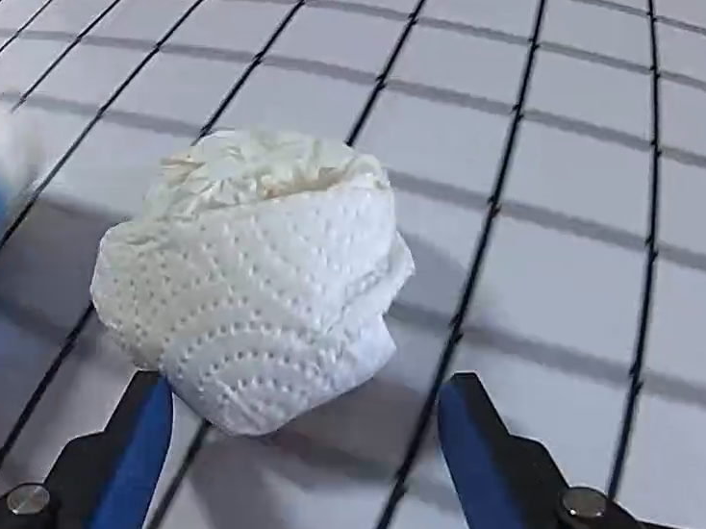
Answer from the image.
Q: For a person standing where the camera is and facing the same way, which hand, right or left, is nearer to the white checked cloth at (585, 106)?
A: right
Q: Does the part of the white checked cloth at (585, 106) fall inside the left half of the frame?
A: no
